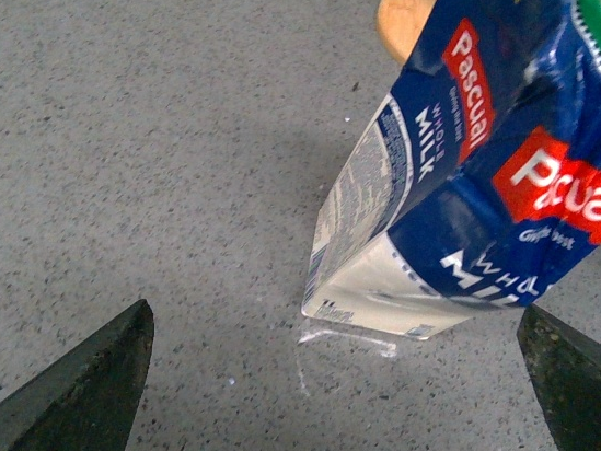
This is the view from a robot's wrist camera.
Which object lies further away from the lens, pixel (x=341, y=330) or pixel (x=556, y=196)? pixel (x=341, y=330)
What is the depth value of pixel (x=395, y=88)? approximately 0.171 metres
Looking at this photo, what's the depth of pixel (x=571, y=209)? approximately 0.100 metres
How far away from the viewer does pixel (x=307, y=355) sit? approximately 0.229 metres
